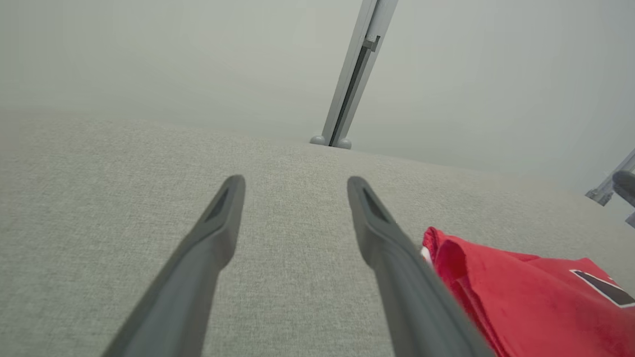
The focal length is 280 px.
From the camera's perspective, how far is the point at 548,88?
0.743m

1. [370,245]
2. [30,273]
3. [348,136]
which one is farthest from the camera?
[348,136]

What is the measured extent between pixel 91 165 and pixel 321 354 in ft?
0.879

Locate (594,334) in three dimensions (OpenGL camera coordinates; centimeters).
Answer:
(18.9, -10.7, -18.8)

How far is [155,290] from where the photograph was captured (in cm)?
6.1

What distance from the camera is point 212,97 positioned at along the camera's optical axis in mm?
620

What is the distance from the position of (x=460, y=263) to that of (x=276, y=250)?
0.465ft

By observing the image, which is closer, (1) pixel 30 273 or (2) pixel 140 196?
(1) pixel 30 273

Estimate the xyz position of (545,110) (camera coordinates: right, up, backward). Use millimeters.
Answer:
(653, 196, -785)

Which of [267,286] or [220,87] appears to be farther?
[220,87]

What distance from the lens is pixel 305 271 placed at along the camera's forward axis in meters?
0.216

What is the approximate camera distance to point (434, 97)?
0.714 metres

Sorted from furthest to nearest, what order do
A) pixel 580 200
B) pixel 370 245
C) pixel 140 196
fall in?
pixel 580 200 → pixel 140 196 → pixel 370 245

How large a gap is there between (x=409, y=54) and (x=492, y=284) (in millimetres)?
579

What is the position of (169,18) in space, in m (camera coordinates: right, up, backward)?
(-0.294, 0.318, -0.512)

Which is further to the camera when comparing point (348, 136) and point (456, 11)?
point (348, 136)

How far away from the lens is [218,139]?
35.4 cm

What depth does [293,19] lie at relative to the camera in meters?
0.550

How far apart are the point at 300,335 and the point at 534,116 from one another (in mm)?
929

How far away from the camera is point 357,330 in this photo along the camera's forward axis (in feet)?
0.625

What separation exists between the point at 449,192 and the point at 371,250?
0.334 meters

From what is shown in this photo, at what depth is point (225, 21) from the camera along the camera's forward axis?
0.531m

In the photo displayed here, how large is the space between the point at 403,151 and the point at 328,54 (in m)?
0.357
